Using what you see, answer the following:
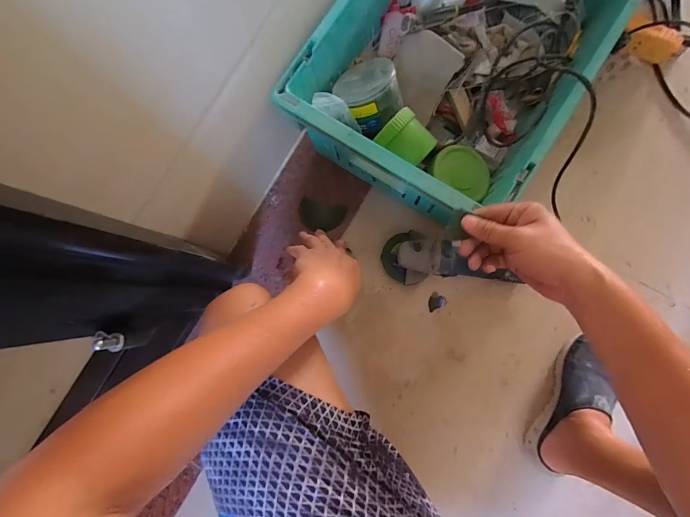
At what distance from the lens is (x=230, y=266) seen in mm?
641

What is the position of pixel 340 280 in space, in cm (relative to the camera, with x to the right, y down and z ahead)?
(-0.5, 2.5, 39.6)

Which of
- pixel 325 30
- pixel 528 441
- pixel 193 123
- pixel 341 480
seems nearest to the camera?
pixel 341 480

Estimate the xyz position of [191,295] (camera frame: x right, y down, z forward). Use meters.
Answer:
(-0.271, 0.065, 0.592)

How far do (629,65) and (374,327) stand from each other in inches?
31.53

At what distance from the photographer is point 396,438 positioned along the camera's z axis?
679mm

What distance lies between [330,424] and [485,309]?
1.459 ft

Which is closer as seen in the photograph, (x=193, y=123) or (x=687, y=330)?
(x=193, y=123)

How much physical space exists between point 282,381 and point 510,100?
0.733 m

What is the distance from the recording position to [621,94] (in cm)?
73.9

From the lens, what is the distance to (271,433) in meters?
0.363

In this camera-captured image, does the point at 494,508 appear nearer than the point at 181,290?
No

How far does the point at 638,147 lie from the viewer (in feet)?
2.368

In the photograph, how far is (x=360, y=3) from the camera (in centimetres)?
58.6

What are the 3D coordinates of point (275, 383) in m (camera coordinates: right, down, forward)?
(-0.080, 0.144, 0.387)

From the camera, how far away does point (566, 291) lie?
335mm

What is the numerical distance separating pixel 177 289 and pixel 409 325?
455 millimetres

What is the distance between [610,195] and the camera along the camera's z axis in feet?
2.365

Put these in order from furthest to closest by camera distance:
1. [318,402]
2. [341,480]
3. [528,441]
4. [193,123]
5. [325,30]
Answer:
[528,441], [325,30], [193,123], [318,402], [341,480]

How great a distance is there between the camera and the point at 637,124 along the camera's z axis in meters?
0.726

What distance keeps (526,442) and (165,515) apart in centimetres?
74.9

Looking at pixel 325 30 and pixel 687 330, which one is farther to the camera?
pixel 687 330

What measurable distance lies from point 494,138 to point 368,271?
0.387 meters
